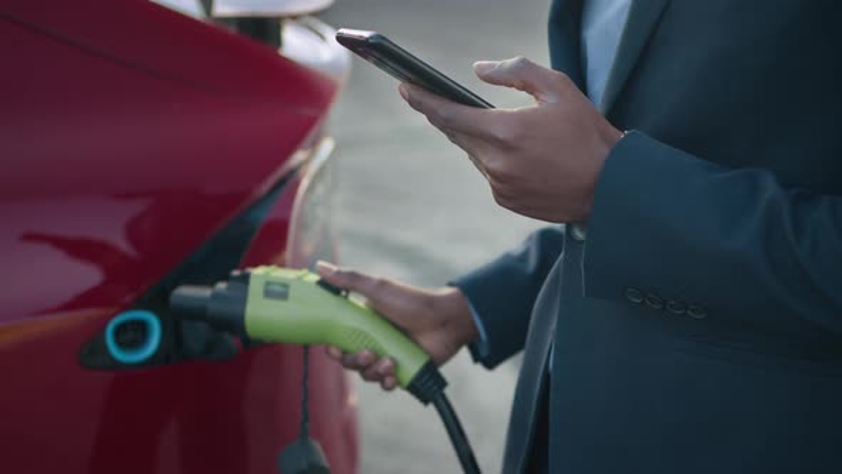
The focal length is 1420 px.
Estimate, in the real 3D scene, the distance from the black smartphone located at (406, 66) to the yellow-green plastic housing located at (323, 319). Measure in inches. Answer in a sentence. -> The segment joining the black smartphone located at (406, 66) and the yellow-green plastic housing located at (323, 319) has a length of 12.0 inches.
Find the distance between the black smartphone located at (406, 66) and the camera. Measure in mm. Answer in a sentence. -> The black smartphone located at (406, 66) sits 1055 millimeters from the camera.
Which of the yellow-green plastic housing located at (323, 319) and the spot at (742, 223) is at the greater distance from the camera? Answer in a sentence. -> Comparing the yellow-green plastic housing located at (323, 319) with the spot at (742, 223), the object at greater depth is the yellow-green plastic housing located at (323, 319).
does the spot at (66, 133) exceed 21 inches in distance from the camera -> yes
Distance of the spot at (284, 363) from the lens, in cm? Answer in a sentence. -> The distance between the lens and the spot at (284, 363) is 127.7 centimeters.
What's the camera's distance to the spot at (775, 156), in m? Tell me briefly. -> The spot at (775, 156) sits 1.054 meters from the camera.
